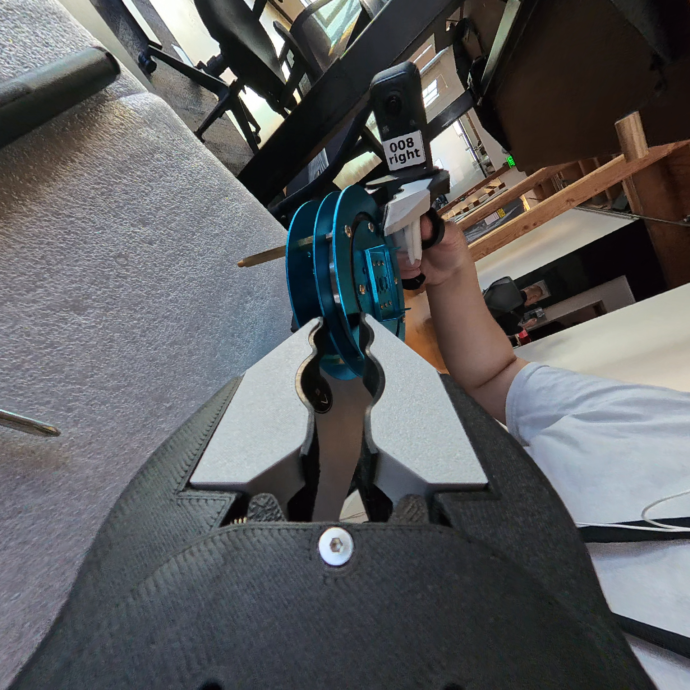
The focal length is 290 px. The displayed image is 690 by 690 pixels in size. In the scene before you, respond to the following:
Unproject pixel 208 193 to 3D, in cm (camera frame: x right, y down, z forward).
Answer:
(-10.4, -11.6, 22.1)

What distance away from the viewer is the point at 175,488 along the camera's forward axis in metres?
0.063

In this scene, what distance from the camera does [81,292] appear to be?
0.128m

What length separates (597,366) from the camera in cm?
273.3

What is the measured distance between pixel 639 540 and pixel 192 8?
130.50 inches

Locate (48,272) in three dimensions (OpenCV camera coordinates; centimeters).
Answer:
(-12.4, -3.0, 12.1)

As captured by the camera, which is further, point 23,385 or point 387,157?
point 387,157

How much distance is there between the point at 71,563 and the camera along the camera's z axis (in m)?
0.094

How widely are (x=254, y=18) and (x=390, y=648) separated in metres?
2.183

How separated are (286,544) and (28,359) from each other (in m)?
0.122

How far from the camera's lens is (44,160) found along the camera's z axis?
0.139m

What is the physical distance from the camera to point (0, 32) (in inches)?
5.87

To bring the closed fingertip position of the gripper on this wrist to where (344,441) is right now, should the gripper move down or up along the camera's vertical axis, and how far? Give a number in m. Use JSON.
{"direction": "down", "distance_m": 0.091}

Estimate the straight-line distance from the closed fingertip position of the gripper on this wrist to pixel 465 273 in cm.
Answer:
25.6

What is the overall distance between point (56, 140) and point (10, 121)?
0.025 metres

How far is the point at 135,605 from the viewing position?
0.044m

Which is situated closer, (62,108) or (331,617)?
(331,617)

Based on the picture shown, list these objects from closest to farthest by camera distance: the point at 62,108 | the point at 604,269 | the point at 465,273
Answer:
the point at 62,108 → the point at 465,273 → the point at 604,269

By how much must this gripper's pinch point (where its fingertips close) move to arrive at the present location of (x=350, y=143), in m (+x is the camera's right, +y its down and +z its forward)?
(0.015, -0.504, 0.592)

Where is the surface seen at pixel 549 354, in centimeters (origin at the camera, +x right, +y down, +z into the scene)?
(229.5, 10.7, 325.1)

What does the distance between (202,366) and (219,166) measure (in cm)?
18.8

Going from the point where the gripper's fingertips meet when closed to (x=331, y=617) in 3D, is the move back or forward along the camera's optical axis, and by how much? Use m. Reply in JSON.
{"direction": "back", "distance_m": 0.110}

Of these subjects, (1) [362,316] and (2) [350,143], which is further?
(2) [350,143]

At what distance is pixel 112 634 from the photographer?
0.135 ft

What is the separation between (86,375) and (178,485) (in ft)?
0.288

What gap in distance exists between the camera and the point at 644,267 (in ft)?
15.369

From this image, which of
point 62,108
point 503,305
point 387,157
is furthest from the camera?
point 503,305
